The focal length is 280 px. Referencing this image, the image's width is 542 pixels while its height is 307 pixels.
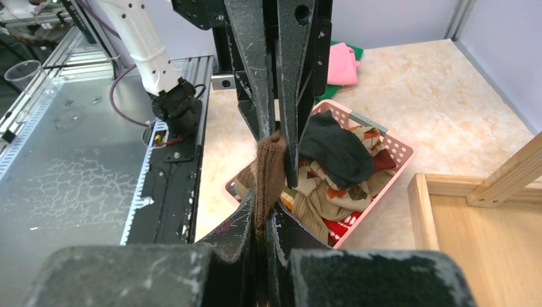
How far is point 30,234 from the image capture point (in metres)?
0.541

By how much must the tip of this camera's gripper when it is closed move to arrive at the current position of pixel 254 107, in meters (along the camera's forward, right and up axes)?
(0.031, -0.007, 0.051)

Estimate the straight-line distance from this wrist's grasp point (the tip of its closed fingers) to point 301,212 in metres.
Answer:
0.347

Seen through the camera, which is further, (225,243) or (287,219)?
(287,219)

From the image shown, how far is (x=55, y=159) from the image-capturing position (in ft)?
2.147

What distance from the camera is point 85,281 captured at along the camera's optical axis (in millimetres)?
31

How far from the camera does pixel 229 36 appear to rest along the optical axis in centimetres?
15.0

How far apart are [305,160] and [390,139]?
162 mm

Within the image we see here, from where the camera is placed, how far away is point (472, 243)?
449 mm

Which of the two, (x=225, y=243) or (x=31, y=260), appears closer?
(x=225, y=243)

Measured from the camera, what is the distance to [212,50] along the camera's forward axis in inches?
33.69

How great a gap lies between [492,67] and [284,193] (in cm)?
64.3

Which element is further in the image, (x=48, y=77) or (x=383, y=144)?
(x=48, y=77)

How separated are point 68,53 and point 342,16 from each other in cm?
93.3

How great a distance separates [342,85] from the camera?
0.696 meters

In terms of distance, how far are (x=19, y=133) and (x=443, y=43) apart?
3.917ft

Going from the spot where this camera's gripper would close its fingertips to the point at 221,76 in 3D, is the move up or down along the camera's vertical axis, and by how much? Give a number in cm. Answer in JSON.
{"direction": "up", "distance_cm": 7.4}

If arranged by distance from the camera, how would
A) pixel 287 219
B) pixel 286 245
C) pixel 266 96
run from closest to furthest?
1. pixel 286 245
2. pixel 287 219
3. pixel 266 96

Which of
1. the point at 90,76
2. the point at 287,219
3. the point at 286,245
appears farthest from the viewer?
the point at 90,76

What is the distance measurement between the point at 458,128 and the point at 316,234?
40.8 cm

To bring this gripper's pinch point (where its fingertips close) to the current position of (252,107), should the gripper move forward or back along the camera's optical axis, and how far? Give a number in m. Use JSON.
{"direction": "forward", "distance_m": 0.032}

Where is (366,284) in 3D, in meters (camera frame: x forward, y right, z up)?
(0.031, 0.011, -0.014)

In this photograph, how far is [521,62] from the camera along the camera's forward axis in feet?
2.020

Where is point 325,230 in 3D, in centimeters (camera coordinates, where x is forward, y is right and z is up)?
(46.4, 9.0, -12.6)

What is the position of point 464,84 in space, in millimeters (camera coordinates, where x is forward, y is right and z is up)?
(677, 480, 175)

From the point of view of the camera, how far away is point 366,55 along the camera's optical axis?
78.8 centimetres

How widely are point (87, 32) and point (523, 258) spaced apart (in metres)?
1.302
